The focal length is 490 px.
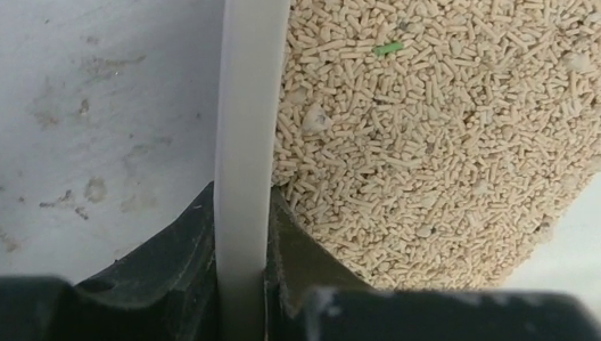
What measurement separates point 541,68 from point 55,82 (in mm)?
166

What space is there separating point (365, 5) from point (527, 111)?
0.272 ft

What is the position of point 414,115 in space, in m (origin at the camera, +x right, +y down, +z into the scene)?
(0.039, -0.019, 0.170)

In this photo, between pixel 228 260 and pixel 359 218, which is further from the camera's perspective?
pixel 359 218

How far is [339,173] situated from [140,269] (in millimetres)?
99

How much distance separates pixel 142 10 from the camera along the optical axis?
0.149 metres

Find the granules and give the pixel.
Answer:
(466,30)

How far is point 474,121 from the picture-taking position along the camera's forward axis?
0.180m

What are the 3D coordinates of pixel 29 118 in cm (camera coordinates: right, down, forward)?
(-9.0, -1.7, 15.6)

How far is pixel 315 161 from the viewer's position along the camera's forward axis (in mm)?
164

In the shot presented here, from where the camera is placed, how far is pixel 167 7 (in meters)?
0.150

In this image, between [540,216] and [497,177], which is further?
[540,216]

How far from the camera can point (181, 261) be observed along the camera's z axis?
8.7cm

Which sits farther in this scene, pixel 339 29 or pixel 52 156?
pixel 52 156

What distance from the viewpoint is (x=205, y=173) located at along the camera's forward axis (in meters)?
0.182

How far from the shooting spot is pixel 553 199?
0.711ft

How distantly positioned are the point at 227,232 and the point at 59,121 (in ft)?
0.303

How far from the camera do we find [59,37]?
0.146 meters
